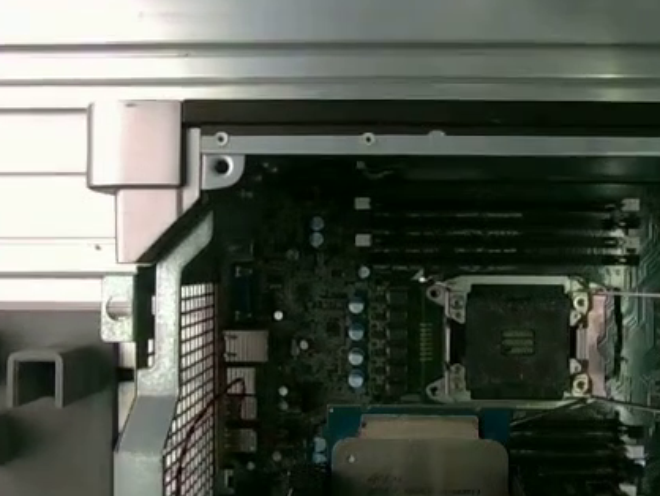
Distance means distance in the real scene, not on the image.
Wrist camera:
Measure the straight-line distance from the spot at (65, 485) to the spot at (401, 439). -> Estimated: 311 mm.
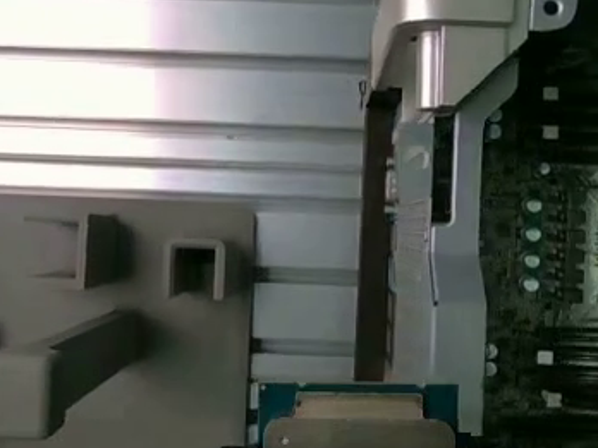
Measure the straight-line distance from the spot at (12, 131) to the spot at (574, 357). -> Estimated: 334 mm.
